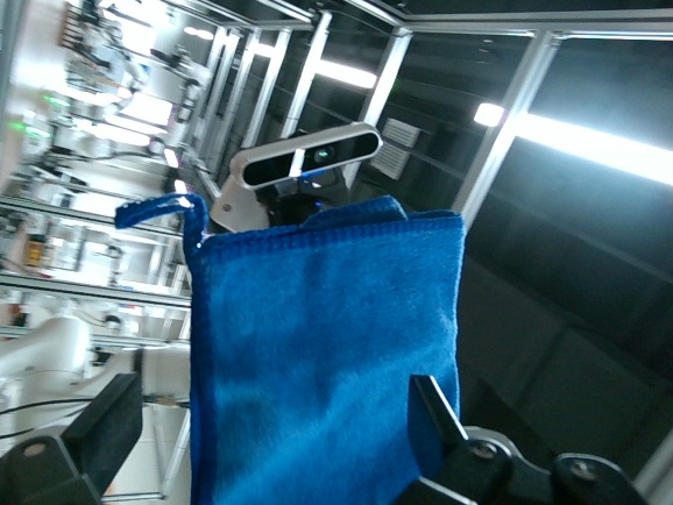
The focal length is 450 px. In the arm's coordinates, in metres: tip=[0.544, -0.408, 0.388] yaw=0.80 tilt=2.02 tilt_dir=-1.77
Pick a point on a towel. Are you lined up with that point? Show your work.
Towel: pixel (317, 315)
Going straight down, the gripper lands at: (275, 401)
Gap right in the image ≈ 0.007 m
Gap up in the image ≈ -0.031 m (as if seen from straight overhead; perspective puts the point's pixel above the landing spot)
Image right, in the arm's axes = (cos(yaw), sin(yaw)) = (cos(0.80), sin(0.80)) = (0.697, 0.717)
Image up, in the arm's axes = (-sin(yaw), cos(yaw)) = (-0.717, 0.697)
Move = gap right × image right + gap up × image up = 0.007 × (0.697, 0.717) + (-0.031) × (-0.717, 0.697) = (0.027, -0.017) m
Goal = tip + move = (0.544, -0.408) + (0.027, -0.017) = (0.571, -0.425) m
Length of the move = √(0.027² + (-0.017)²) = 0.032 m
Lined up (within 0.02 m)? 0.032 ≥ 0.02, so no
